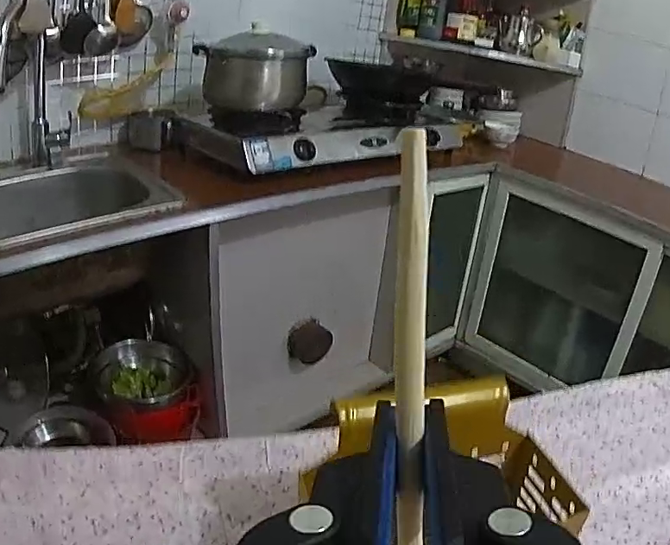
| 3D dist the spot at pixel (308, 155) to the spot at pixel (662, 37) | 1.3 m |
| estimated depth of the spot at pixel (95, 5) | 1.0 m |
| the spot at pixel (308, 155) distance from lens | 1.1 m |
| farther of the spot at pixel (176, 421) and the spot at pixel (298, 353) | the spot at pixel (298, 353) |
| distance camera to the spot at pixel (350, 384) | 1.6 m |
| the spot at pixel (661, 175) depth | 1.6 m |
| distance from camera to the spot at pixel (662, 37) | 1.5 m |
